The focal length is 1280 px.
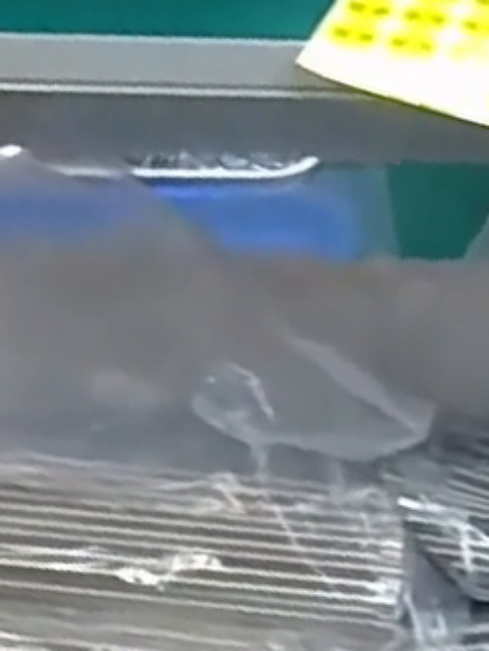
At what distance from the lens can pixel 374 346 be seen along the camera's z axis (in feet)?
2.35

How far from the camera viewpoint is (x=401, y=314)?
714 millimetres

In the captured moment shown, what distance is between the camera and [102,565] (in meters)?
0.71

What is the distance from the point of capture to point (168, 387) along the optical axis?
668mm

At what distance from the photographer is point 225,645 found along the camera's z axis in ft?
2.33

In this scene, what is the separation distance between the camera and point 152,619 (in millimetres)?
710

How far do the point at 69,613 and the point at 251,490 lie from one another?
12.4 cm

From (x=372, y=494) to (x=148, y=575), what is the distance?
0.13 meters

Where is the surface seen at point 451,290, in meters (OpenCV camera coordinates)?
(0.111, -0.019, 0.701)

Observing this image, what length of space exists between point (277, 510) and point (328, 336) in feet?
0.33

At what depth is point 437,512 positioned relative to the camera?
2.393 feet

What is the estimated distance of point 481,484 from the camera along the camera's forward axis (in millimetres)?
743

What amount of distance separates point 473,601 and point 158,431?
0.646 feet

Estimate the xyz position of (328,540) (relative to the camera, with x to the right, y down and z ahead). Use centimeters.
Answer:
(4.5, 11.8, 71.1)

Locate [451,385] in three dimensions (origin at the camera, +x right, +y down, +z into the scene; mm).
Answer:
(112, 32, 706)

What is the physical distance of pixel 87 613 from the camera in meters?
0.72

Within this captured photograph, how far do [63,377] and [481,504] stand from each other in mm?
250

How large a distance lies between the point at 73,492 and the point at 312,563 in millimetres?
140
